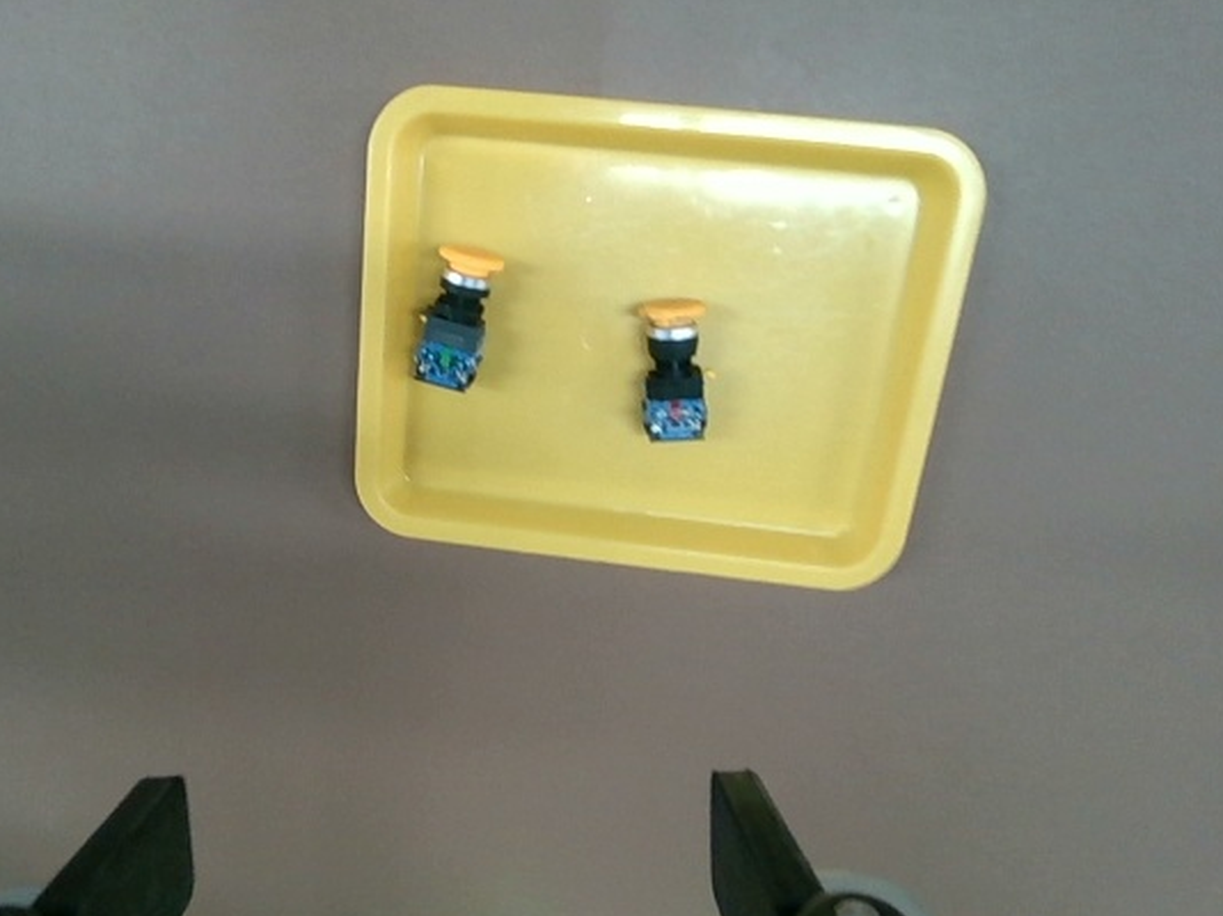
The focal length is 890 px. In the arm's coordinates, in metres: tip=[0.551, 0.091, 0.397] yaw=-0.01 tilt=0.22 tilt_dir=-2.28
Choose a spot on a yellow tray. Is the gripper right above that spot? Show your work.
Yellow tray: at (871, 369)
Spot straight below the gripper: (577, 383)
Offset right in the image ≈ 0.174 m
Offset up in the image ≈ 0.011 m
Image right, in the arm's axes = (cos(yaw), sin(yaw)) = (cos(-0.01), sin(-0.01)) = (1.000, -0.010)
Image up, in the arm's axes = (-sin(yaw), cos(yaw)) = (0.010, 1.000)
Move = offset right · image right + offset up · image up = 0.174 · (1.000, -0.010) + 0.011 · (0.010, 1.000) = (0.174, 0.009) m
Target = tip + move = (0.551, 0.091) + (0.174, 0.009) = (0.725, 0.100) m
Distance to move = √(0.174² + 0.009²) = 0.174 m
Lined up (within 0.02 m)? 0.174 ≥ 0.02, so no
